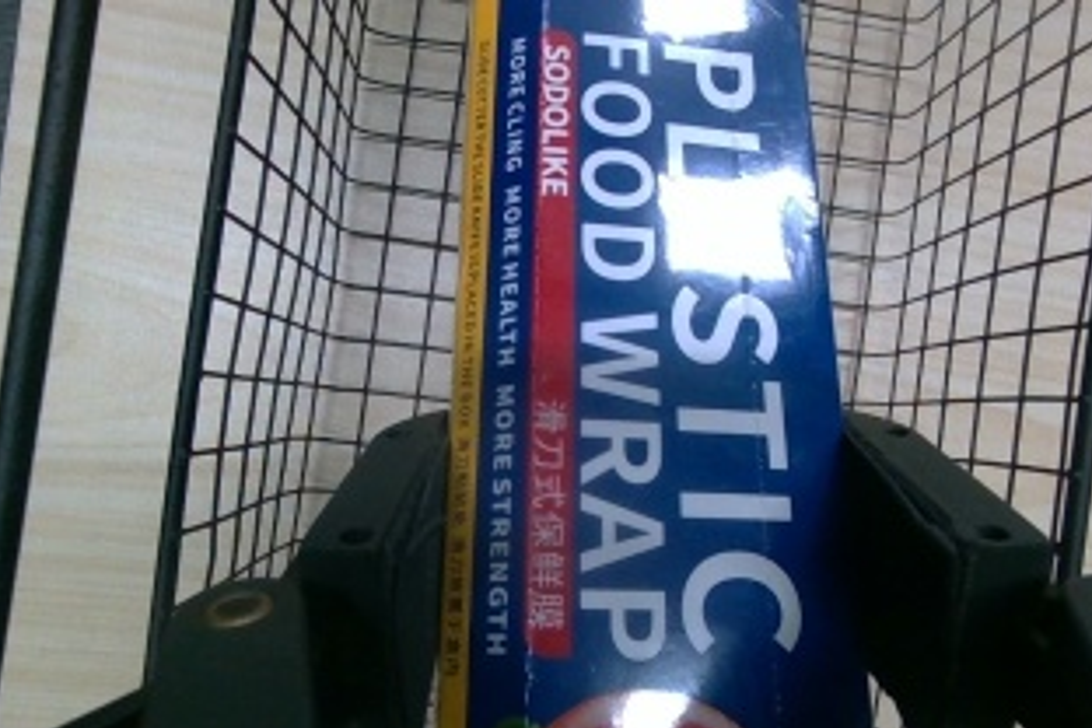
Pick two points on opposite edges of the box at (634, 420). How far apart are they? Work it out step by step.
Real span ≈ 4.4 cm
Edge pixels: (453, 420), (838, 420)
Span in pixels = 838 - 453 = 385 px
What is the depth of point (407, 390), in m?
0.196
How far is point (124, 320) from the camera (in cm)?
19.0
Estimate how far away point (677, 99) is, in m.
0.094
